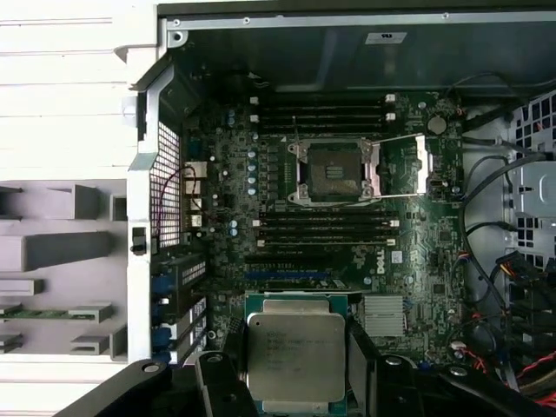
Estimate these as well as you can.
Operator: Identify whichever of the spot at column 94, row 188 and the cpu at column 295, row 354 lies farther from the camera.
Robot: The spot at column 94, row 188
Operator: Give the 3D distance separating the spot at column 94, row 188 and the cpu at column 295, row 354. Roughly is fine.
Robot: Around 35 centimeters
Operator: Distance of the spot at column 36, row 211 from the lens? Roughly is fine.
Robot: Around 41 centimeters
